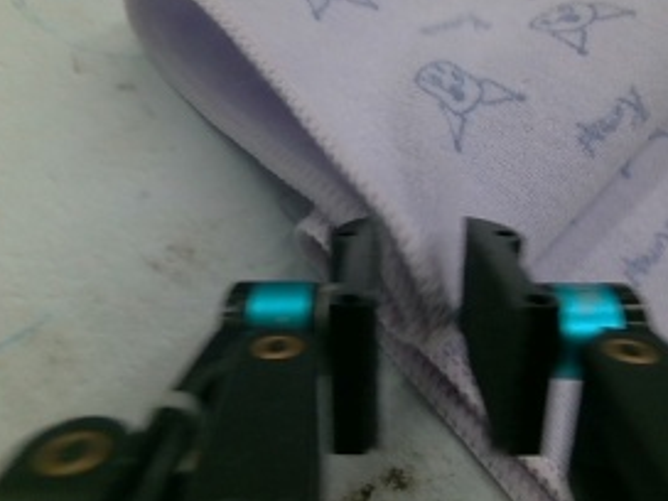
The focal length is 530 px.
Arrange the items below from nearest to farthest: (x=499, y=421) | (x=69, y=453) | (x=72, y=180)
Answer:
(x=69, y=453) → (x=499, y=421) → (x=72, y=180)

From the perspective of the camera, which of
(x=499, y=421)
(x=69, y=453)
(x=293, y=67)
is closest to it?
(x=69, y=453)

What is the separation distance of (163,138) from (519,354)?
0.355 feet

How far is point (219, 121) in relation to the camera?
5.45 inches

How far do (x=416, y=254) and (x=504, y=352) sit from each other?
0.084 feet

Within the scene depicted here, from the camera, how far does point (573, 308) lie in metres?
0.08

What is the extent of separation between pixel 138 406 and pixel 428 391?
0.06m

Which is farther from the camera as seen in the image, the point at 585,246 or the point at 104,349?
the point at 585,246

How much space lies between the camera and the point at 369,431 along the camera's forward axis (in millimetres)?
81

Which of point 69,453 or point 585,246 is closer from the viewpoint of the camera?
point 69,453

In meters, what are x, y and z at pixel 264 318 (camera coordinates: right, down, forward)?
(-0.010, 0.010, 0.080)

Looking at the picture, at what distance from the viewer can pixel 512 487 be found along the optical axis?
0.11m

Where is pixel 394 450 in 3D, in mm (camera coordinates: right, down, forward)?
(13, 43, 115)

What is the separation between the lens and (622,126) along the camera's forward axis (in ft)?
0.47

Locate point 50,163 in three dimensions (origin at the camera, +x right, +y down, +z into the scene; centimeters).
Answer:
(-7.0, -2.2, 13.5)

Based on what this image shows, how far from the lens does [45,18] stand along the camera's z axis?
15.6 centimetres

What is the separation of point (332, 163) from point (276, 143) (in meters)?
0.02

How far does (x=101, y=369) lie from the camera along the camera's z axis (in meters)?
0.12

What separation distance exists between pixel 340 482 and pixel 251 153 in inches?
3.16

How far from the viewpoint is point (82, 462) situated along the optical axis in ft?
0.18

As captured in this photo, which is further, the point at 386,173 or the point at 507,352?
the point at 386,173

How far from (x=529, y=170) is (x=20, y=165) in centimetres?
12.2

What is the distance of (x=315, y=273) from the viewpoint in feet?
0.40
